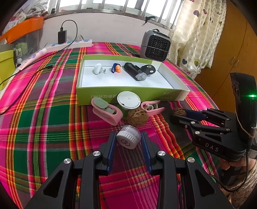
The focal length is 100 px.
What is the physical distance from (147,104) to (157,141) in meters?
0.063

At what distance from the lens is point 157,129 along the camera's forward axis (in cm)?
15.5

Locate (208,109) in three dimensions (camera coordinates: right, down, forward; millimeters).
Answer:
(165, 1, 155)

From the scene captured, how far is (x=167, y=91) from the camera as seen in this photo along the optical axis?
0.590 feet

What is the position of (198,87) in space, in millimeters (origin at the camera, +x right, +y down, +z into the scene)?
(301, -93, 343)

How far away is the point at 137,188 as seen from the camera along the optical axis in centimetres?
9.0

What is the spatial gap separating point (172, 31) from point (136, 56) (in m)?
0.531

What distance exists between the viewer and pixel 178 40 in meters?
0.571

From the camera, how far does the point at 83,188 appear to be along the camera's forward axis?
0.041 m

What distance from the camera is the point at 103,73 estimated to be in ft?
0.738

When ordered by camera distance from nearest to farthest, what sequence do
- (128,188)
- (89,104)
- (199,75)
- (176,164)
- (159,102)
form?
(176,164)
(128,188)
(89,104)
(159,102)
(199,75)

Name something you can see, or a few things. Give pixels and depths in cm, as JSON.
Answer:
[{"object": "pink clips", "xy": [107, 112], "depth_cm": 13.1}, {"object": "plaid worktop", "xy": [48, 120], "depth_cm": 11.6}, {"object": "small white-capped jar", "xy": [128, 139], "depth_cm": 10.7}]

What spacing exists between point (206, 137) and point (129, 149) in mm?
101

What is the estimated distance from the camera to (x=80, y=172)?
0.207ft

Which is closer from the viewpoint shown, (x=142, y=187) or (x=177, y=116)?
(x=142, y=187)

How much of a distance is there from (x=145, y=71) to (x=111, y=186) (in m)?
0.267

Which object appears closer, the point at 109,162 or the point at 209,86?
the point at 109,162

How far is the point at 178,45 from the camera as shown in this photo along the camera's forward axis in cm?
60.3
